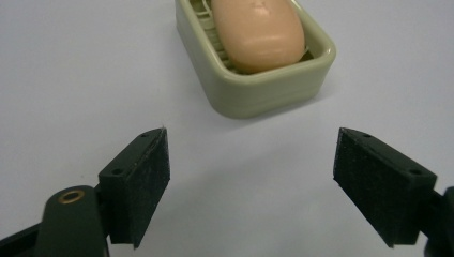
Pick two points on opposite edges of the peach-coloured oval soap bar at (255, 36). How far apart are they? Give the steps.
Physical span: about 5.2 cm
Edge pixels: (220, 36), (303, 36)
Span in pixels = 303 - 220 = 83 px
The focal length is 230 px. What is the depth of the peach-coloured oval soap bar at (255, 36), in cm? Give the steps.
Depth = focal length * physical span / span in pixels = 230 * 5.2 / 83 = 14.4 cm
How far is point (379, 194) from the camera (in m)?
0.074
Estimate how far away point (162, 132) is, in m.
0.090
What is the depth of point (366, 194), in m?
0.079
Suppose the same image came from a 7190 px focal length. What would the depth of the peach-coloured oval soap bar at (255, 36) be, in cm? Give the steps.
Depth = focal length * physical span / span in pixels = 7190 * 5.2 / 83 = 450.5 cm
